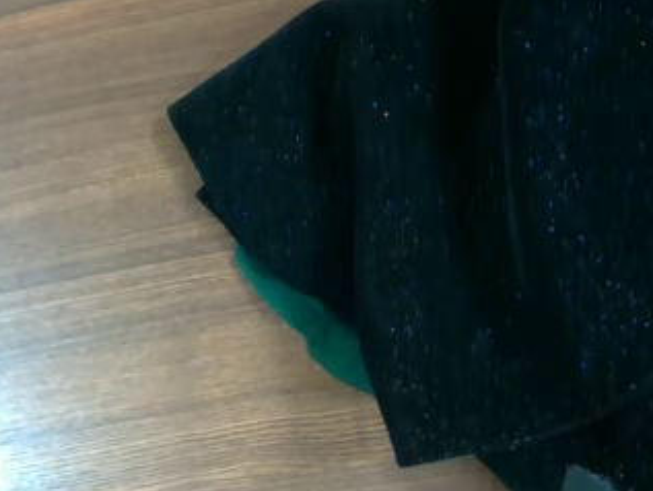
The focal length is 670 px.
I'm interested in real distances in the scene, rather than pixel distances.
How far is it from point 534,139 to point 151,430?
27.6cm

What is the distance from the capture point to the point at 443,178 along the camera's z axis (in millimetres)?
368

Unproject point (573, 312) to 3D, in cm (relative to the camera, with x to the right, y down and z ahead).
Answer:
(11.0, 3.0, 31.4)

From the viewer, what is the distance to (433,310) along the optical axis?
346mm

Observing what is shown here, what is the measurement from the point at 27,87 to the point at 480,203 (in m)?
0.345

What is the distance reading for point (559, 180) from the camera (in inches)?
12.67

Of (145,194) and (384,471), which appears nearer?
(384,471)

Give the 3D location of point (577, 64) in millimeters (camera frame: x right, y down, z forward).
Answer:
(116, -84, 326)

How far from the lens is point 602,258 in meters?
0.314

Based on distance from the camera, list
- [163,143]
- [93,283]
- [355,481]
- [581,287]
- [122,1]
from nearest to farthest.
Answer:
[581,287] < [355,481] < [93,283] < [163,143] < [122,1]

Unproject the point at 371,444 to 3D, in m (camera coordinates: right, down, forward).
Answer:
(0.026, 0.119, 0.403)

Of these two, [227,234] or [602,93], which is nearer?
[602,93]

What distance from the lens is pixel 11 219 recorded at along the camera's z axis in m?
0.453

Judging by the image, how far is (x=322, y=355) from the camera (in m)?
0.415

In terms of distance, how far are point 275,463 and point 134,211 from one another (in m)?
0.193

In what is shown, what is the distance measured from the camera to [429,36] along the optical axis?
15.31 inches

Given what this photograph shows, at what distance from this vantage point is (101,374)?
418mm

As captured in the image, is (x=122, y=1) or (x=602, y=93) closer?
(x=602, y=93)

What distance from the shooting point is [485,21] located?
1.294 feet

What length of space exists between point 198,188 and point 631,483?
0.304m

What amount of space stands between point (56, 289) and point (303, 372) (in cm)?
17.6

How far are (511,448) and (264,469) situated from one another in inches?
6.03

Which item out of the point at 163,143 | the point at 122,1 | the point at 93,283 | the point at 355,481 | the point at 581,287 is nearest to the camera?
the point at 581,287
